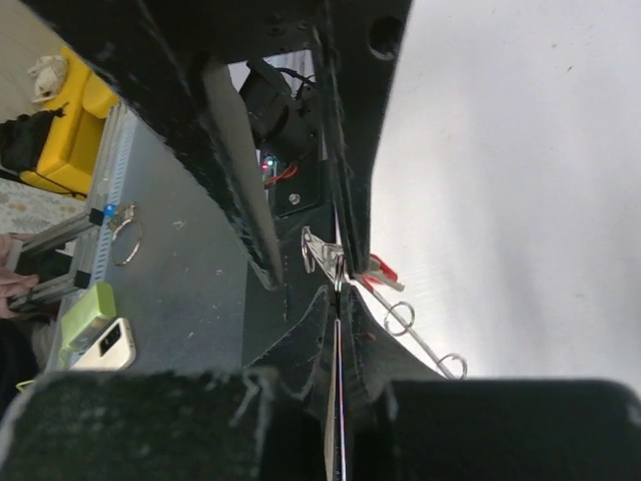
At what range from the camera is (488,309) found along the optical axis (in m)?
0.37

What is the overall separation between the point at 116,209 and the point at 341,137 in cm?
79.1

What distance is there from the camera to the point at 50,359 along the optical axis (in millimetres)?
757

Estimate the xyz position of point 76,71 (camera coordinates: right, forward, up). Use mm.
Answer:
(-1300, 2368, 901)

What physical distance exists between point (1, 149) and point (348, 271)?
274.0 centimetres

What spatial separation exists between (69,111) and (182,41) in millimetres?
2547

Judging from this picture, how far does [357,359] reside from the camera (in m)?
0.08

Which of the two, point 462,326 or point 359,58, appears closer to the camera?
point 359,58

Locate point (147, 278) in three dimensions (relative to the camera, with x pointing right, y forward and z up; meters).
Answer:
(-0.267, 0.682, -0.058)

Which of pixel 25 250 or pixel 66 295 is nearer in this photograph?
pixel 66 295

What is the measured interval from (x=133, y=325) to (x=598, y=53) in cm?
67.8

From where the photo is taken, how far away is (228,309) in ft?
1.83

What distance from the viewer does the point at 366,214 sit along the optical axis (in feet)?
0.42

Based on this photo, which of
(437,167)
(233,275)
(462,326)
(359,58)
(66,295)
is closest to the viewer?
(359,58)

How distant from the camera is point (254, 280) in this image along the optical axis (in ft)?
1.80

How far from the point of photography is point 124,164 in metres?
0.86

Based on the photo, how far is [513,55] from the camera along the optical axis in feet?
1.48

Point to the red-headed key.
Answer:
[382, 269]
